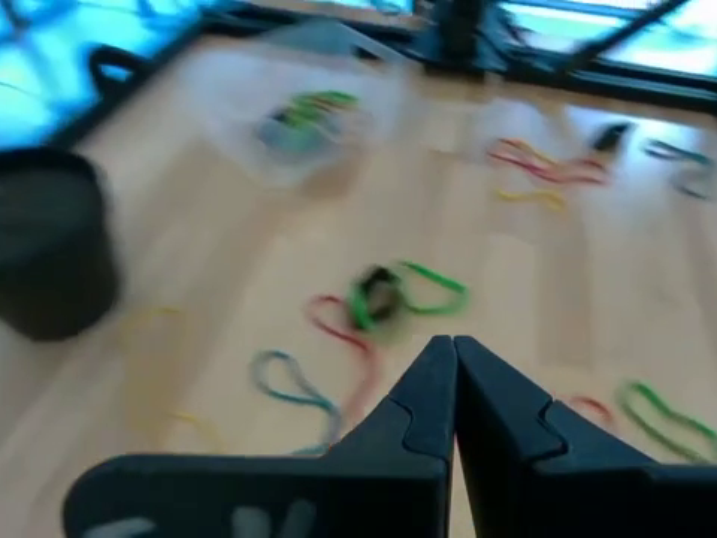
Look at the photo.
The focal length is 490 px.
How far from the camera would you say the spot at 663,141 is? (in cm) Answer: 55.5
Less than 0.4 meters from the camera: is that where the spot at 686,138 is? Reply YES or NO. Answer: NO
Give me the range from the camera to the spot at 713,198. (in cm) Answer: 48.5
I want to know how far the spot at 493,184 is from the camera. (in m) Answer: 0.492
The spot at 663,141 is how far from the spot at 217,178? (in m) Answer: 0.515
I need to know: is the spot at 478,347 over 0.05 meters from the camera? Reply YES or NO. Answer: YES
